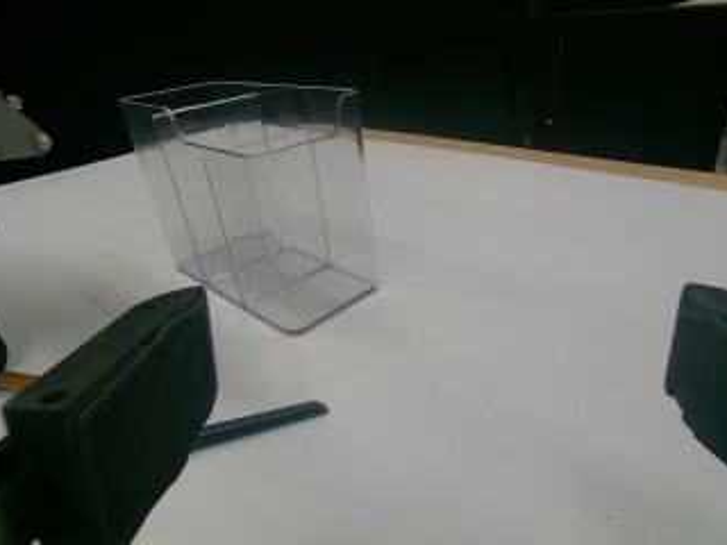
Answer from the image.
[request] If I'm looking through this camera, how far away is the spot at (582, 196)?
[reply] 35.3 centimeters
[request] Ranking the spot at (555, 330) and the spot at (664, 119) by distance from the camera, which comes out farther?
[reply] The spot at (664, 119)
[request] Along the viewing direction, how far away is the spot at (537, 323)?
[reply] 22.4 centimeters
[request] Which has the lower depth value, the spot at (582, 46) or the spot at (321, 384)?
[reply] The spot at (321, 384)
